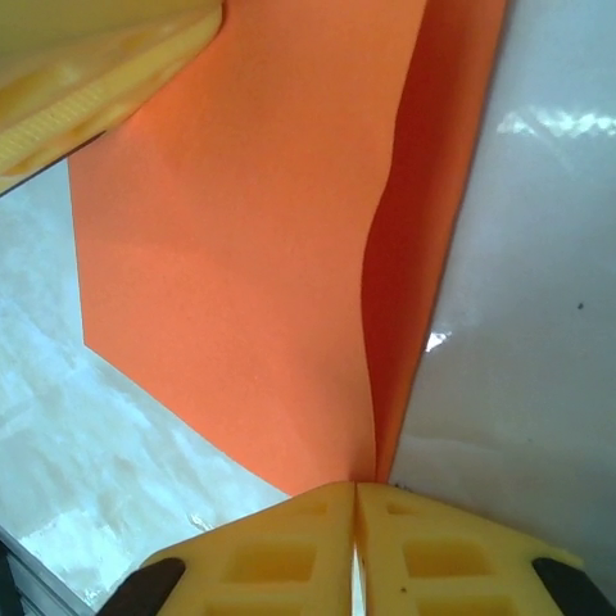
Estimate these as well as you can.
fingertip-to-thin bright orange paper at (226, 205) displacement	2 cm left, then 5 cm up, then 2 cm forward
